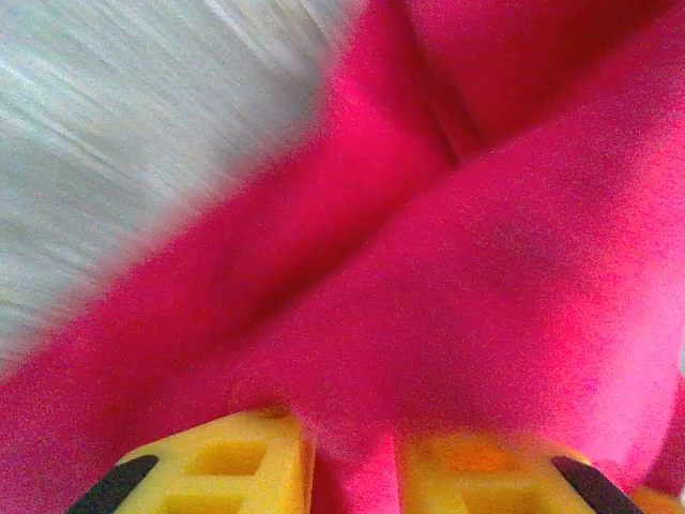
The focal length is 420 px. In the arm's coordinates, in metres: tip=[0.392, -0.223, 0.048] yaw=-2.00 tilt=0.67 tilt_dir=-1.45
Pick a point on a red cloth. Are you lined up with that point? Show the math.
Red cloth: at (462, 259)
Where the gripper would land if it went straight down: (353, 415)
Gap right in the image ≈ 0.020 m
Gap up in the image ≈ 0.033 m
Image right, in the arm's axes = (cos(yaw), sin(yaw)) = (cos(-2.00), sin(-2.00)) = (-0.416, -0.909)
Image up, in the arm's axes = (-sin(yaw), cos(yaw)) = (0.909, -0.416)
Move = gap right · image right + gap up · image up = 0.020 · (-0.416, -0.909) + 0.033 · (0.909, -0.416) = (0.022, -0.032) m
Goal = tip + move = (0.392, -0.223) + (0.022, -0.032) = (0.414, -0.255) m
Distance to move = √(0.022² + (-0.032)²) = 0.039 m
Lined up (within 0.02 m)? 0.039 ≥ 0.02, so no
